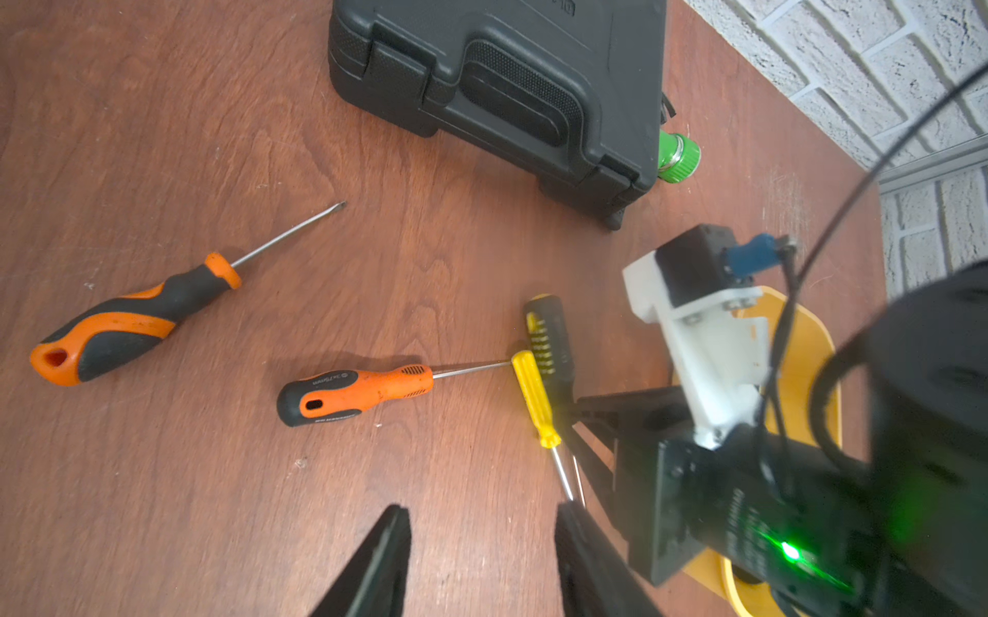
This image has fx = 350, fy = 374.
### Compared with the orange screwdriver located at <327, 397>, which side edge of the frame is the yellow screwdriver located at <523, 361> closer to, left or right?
Right.

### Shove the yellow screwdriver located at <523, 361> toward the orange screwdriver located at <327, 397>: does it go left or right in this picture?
Left.

